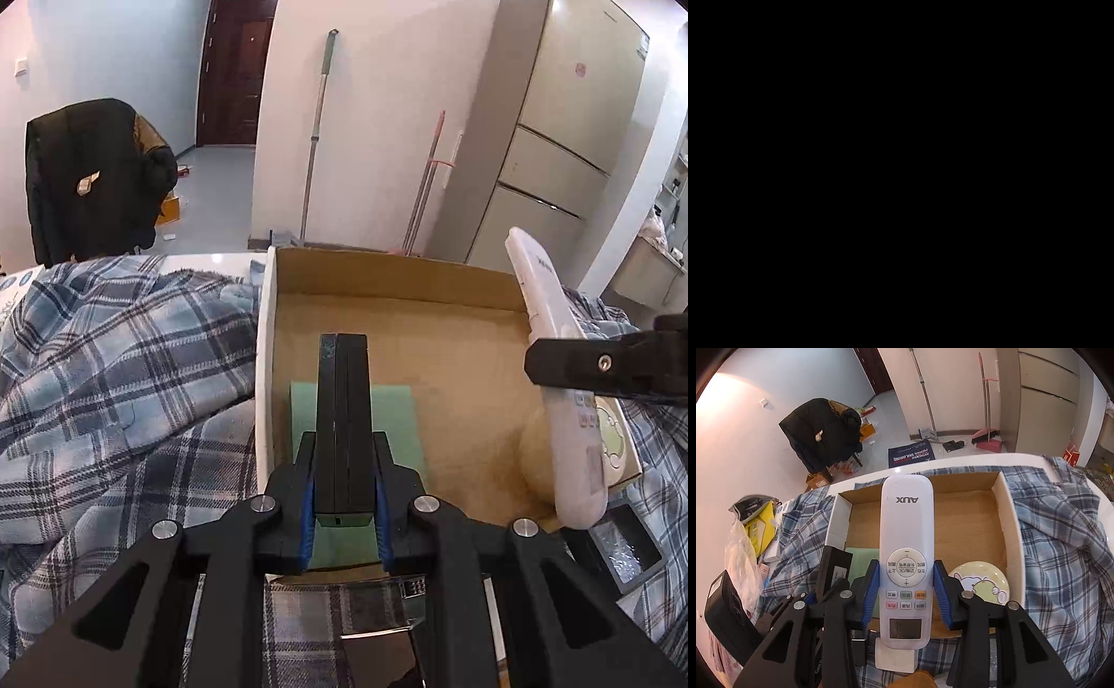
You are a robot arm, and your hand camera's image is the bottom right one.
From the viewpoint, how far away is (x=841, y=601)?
2.73 inches

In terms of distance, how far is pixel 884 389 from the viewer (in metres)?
2.95

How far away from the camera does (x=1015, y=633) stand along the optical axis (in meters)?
0.04

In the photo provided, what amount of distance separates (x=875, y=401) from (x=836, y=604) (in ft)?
12.82

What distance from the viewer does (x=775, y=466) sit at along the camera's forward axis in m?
1.21

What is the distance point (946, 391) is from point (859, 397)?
2498 mm

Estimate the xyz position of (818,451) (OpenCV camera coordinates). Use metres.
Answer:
(-0.746, -0.615, 1.148)

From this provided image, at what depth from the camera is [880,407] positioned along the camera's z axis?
246.3cm

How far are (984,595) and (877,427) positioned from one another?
7.964 feet

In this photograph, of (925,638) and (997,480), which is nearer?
(925,638)

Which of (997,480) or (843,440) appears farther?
(843,440)

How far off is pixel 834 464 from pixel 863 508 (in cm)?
131.3

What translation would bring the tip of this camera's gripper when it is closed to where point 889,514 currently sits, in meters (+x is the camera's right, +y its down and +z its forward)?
(-0.013, -0.042, -0.009)

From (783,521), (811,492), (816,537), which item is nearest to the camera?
(816,537)

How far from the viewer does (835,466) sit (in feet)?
5.67

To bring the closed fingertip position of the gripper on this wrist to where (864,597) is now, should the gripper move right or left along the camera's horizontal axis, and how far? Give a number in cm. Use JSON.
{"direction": "left", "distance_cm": 2.2}

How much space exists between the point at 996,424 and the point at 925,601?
1.70 m

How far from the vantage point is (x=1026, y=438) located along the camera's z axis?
0.81m

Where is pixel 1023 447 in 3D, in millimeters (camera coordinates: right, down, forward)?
(921, -579, 889)

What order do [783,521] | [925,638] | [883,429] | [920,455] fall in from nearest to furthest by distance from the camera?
[925,638]
[783,521]
[920,455]
[883,429]

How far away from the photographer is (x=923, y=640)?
102mm

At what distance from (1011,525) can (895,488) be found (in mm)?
134

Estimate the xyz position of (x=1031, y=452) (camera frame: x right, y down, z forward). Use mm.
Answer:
(1019, -558, 889)

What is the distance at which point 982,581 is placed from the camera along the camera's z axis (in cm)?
12.9

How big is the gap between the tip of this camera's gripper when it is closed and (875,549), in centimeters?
9.5

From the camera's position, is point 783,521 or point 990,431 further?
point 990,431

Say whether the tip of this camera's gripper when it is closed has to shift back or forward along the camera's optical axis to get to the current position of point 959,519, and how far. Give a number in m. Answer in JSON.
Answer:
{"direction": "forward", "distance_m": 0.075}
